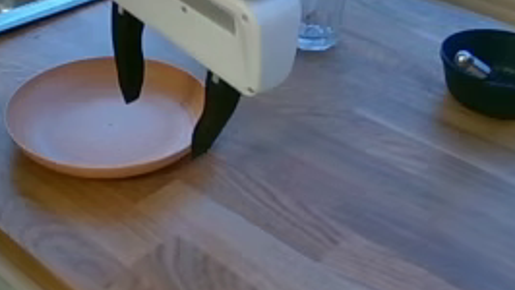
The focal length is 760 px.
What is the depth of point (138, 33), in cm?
61.2
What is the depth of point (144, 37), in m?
0.619
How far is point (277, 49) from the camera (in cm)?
49.6
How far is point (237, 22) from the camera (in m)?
0.502
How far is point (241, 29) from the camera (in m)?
0.498
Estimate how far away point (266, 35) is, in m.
0.482
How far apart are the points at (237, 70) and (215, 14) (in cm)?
4.1
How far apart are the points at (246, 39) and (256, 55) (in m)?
0.012
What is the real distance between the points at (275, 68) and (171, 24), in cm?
9.1
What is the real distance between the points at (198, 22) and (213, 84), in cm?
4.9
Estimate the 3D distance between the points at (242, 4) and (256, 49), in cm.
3.1
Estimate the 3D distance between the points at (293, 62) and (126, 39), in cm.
15.7
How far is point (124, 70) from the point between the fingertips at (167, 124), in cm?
5.7
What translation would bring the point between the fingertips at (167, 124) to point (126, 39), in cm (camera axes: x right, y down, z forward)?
-3.2, -6.9, -2.0
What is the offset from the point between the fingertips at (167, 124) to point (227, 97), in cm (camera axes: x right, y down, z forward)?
4.5, -2.2, -7.3
